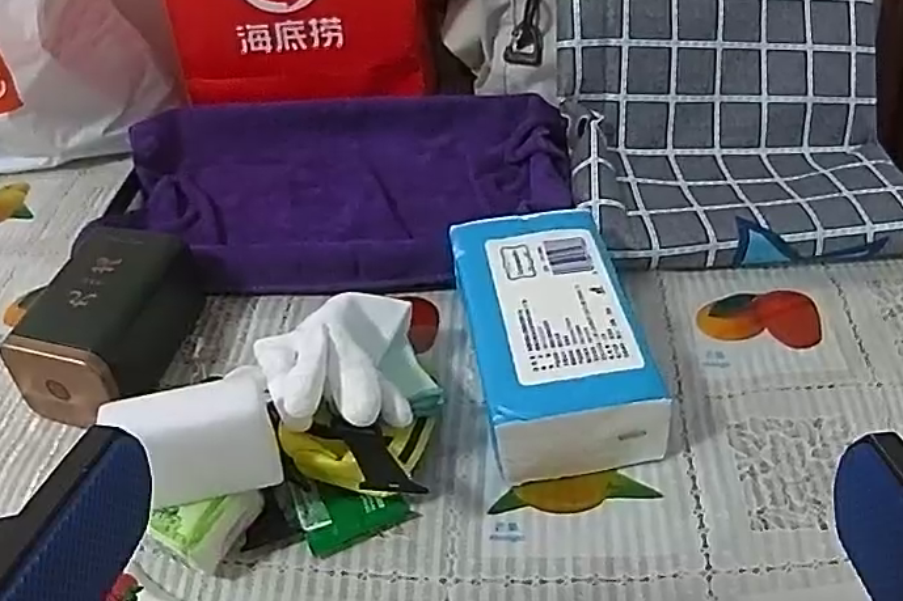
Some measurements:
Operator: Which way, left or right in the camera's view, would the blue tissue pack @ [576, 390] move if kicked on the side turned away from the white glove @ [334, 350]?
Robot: left
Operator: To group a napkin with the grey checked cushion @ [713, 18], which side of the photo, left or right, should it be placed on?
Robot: right
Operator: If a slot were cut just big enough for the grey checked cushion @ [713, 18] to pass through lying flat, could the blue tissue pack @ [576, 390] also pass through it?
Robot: yes
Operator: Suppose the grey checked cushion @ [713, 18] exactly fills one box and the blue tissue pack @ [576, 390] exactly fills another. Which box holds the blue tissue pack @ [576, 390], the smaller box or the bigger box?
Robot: the smaller box
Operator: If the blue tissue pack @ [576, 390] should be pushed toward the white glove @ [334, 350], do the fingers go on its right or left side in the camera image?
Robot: right
